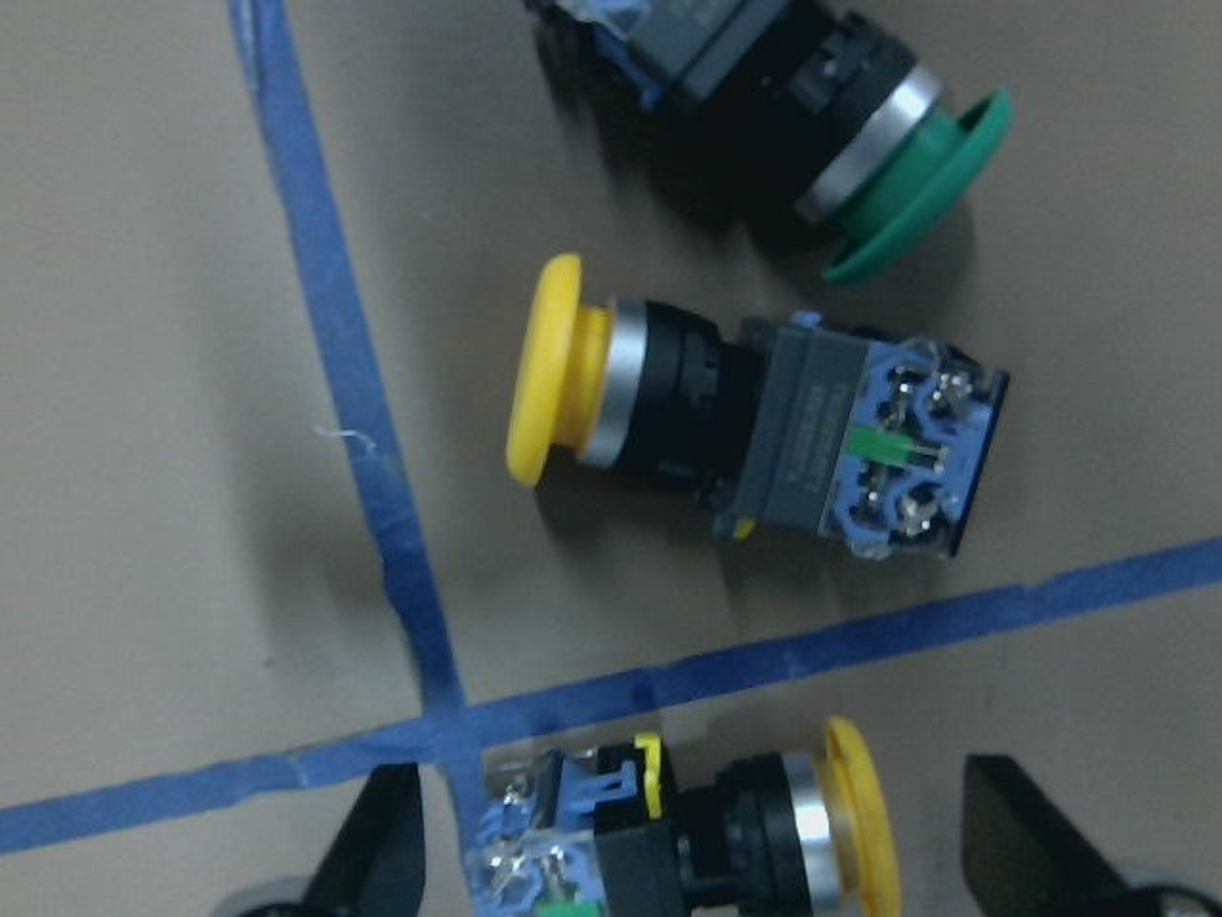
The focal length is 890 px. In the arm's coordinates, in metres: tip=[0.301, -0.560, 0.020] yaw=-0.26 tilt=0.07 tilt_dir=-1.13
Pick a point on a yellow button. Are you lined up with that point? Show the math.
Yellow button: pixel (762, 841)
Going straight down, the gripper lands at: (672, 722)
Error right in the picture ≈ 0.013 m
Error up in the picture ≈ -0.009 m
Picture right, in the arm's axes = (cos(yaw), sin(yaw)) = (cos(-0.26), sin(-0.26)) = (0.966, -0.257)
Picture up, in the arm's axes = (-sin(yaw), cos(yaw)) = (0.257, 0.966)
Move = error right × picture right + error up × picture up = 0.013 × (0.966, -0.257) + (-0.009) × (0.257, 0.966) = (0.010, -0.012) m
Target = tip + move = (0.301, -0.560) + (0.010, -0.012) = (0.311, -0.572) m
Length of the move = √(0.010² + (-0.012)²) = 0.016 m
Lined up (within 0.02 m)? 0.016 < 0.02, so yes
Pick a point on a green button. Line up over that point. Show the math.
Green button: pixel (839, 113)
Going straight down, the gripper lands at: (672, 722)
Error right in the picture ≈ 0.023 m
Error up in the picture ≈ 0.112 m
Picture right, in the arm's axes = (cos(yaw), sin(yaw)) = (cos(-0.26), sin(-0.26)) = (0.966, -0.257)
Picture up, in the arm's axes = (-sin(yaw), cos(yaw)) = (0.257, 0.966)
Move = error right × picture right + error up × picture up = 0.023 × (0.966, -0.257) + 0.112 × (0.257, 0.966) = (0.051, 0.102) m
Target = tip + move = (0.301, -0.560) + (0.051, 0.102) = (0.352, -0.458) m
Length of the move = √(0.051² + 0.102²) = 0.114 m
Lined up already (within 0.02 m)? 0.114 ≥ 0.02, so no
